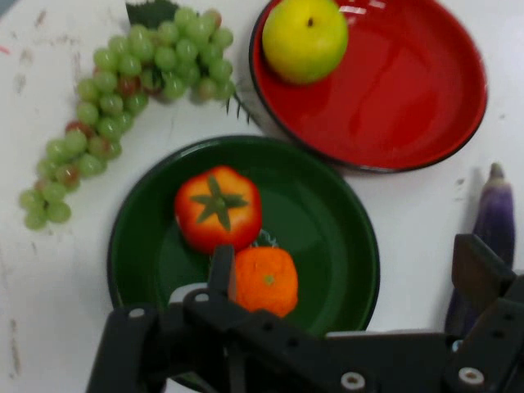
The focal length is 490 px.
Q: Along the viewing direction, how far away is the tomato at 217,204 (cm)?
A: Roughly 38.6 cm from the viewpoint.
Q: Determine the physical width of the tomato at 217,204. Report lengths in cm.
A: Best guess: 6.8 cm.
